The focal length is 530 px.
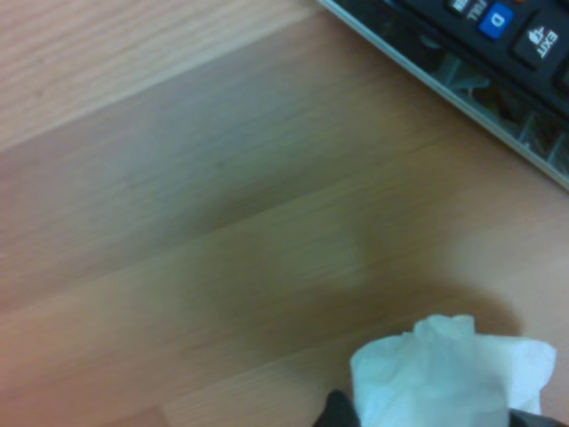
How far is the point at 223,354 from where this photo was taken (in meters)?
0.17

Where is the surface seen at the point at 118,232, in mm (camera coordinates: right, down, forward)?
(-52, 5, 161)

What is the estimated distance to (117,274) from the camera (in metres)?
0.16

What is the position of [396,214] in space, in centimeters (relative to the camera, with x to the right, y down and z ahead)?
(3.2, 0.0, 16.2)

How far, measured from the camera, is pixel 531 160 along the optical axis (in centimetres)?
15.3

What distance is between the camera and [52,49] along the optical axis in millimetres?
148

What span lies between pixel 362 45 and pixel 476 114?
0.121 ft

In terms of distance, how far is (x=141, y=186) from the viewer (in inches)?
6.23

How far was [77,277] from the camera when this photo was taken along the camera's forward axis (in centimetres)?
16.4

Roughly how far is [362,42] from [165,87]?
57 millimetres

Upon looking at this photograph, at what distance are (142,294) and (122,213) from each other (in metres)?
0.03

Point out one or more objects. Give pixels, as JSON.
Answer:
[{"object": "tissue", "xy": [449, 374]}]

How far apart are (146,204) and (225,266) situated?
3.0 cm

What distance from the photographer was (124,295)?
0.543ft

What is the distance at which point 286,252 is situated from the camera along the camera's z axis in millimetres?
164
